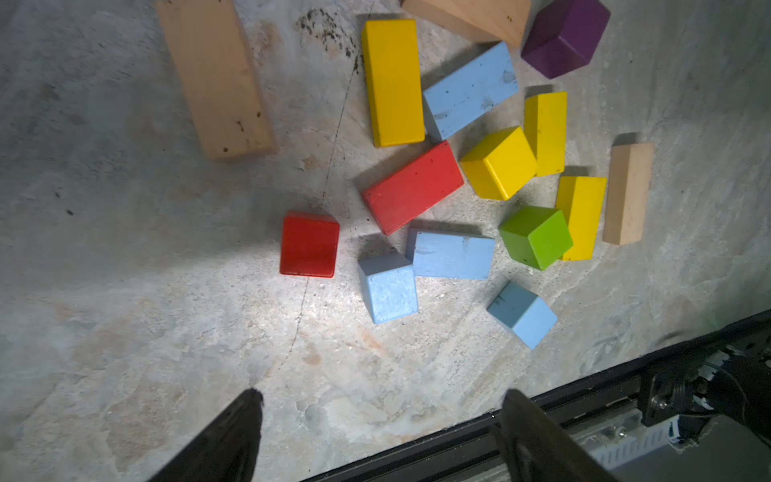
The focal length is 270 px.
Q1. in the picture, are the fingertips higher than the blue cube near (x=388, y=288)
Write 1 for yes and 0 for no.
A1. 0

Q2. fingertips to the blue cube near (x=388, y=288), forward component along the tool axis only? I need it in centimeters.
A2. 7.0 cm

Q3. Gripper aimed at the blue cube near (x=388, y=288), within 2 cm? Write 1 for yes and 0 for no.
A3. 1

